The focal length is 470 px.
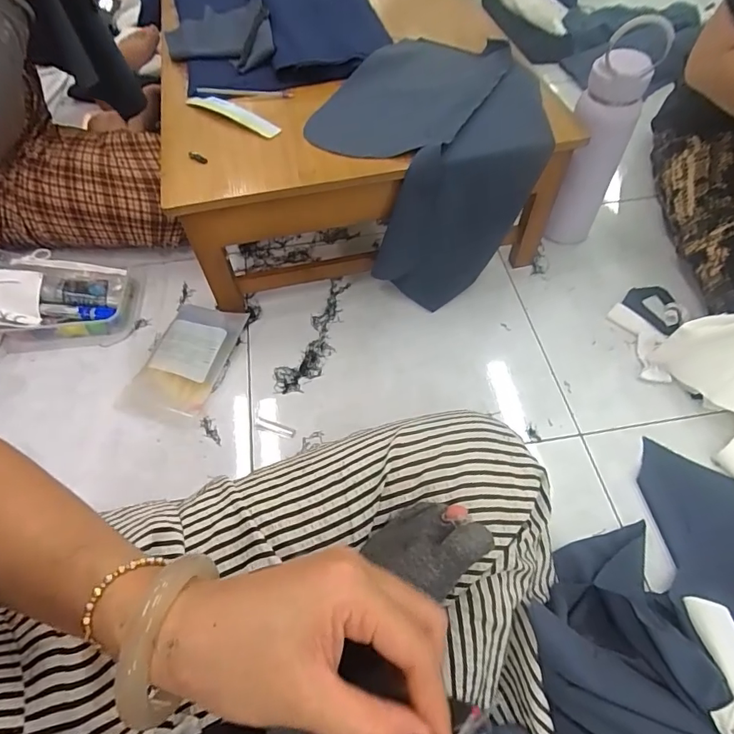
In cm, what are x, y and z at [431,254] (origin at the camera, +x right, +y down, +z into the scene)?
(8.3, -14.4, 60.4)

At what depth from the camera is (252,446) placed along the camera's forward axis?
579 mm

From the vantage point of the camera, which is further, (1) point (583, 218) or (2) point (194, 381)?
(1) point (583, 218)

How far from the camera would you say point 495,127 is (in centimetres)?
55.0

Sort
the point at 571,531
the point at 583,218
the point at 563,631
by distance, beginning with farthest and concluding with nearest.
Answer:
the point at 583,218 → the point at 571,531 → the point at 563,631

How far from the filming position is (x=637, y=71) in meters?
0.543

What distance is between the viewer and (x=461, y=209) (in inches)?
22.42

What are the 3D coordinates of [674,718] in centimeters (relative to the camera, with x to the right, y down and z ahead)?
(23.8, 27.2, 36.5)

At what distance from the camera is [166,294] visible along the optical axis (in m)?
0.710

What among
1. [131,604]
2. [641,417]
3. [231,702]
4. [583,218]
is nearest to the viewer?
[231,702]

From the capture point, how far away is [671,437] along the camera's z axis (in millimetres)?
565

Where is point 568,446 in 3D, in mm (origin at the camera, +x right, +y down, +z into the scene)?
(242, 96, 566)

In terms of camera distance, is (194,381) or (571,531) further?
(194,381)

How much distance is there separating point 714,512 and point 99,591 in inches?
23.20

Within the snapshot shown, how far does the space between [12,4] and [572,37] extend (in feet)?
3.462

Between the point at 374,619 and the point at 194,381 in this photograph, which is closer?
the point at 374,619

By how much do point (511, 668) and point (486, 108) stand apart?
1.966 ft

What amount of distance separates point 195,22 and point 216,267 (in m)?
0.421

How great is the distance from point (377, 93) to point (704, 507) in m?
0.626

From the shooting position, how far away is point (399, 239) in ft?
1.936

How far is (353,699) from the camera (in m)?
0.184

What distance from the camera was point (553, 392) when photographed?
60.6cm

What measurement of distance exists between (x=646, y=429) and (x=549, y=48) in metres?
0.915
